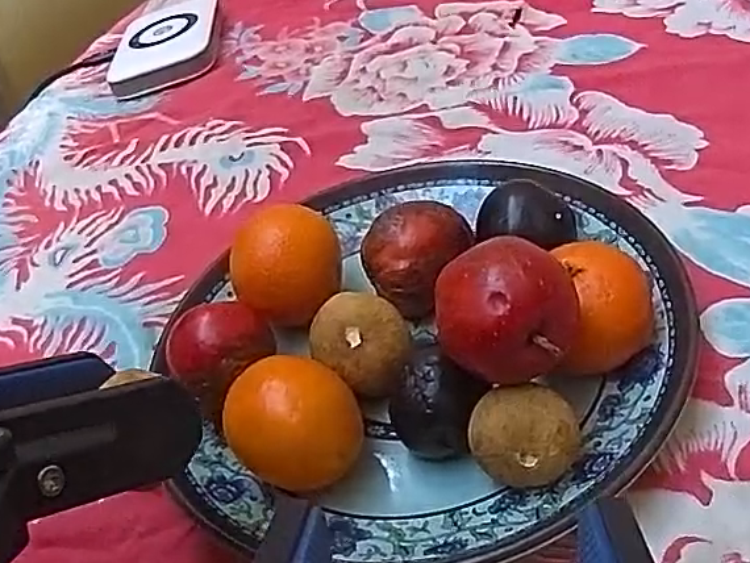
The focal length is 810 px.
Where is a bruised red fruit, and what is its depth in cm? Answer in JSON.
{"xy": [504, 299], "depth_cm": 16.8}
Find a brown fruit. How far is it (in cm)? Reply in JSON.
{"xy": [525, 429], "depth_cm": 17.3}
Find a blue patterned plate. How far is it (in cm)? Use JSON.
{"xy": [408, 518], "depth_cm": 18.3}
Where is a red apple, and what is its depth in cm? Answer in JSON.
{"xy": [211, 340], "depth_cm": 19.9}
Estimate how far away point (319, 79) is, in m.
0.37
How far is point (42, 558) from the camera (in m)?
0.19
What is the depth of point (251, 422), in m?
0.18
